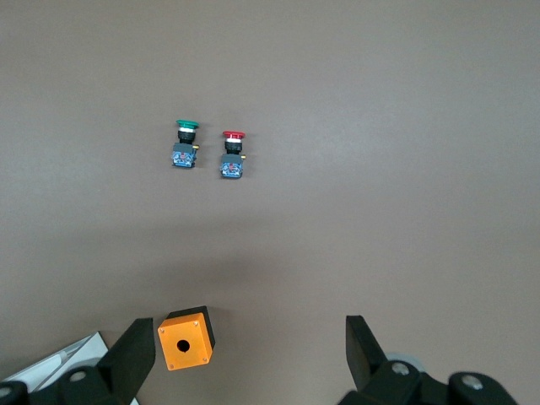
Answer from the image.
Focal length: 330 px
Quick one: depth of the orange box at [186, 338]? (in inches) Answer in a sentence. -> From the lens, the orange box at [186, 338] is about 21.6 inches away.
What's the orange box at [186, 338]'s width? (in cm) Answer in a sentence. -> The real-world width of the orange box at [186, 338] is close to 8.8 centimetres.
